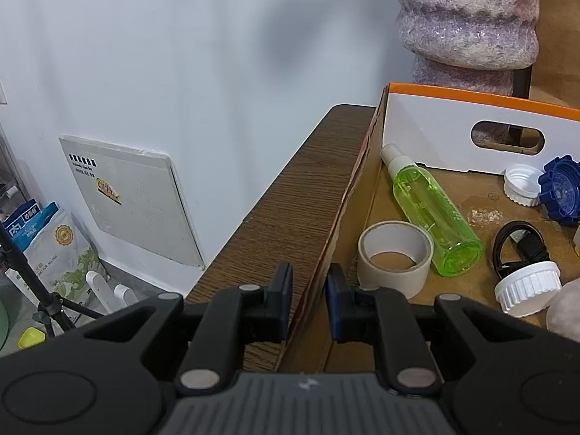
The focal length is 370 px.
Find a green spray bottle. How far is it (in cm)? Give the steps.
Position in the image: (431, 216)
Edges: (407, 218), (447, 195)
Span in the image = √((447 − 407)² + (218 − 195)²) = 46 px
True span ≈ 3.2 cm
Distance from the camera = focal length × true span / span in the image = 370 × 3.2 / 46 = 25.7 cm
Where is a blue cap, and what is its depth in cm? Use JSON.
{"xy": [565, 194], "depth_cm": 24.2}
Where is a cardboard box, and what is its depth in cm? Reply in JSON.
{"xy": [352, 186], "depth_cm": 19.6}
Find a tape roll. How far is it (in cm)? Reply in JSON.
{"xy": [394, 256], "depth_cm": 23.1}
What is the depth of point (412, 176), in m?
0.272
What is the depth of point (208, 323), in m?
0.077
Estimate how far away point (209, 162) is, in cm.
66.3
